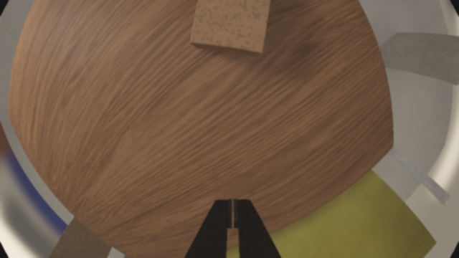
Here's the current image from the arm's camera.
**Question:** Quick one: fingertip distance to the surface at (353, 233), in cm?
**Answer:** 42cm.

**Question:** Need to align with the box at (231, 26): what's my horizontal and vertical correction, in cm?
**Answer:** Left 0cm; up 12cm.

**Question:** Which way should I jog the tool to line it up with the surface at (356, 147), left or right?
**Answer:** Right.

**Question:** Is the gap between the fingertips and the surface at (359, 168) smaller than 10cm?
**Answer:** Nope.

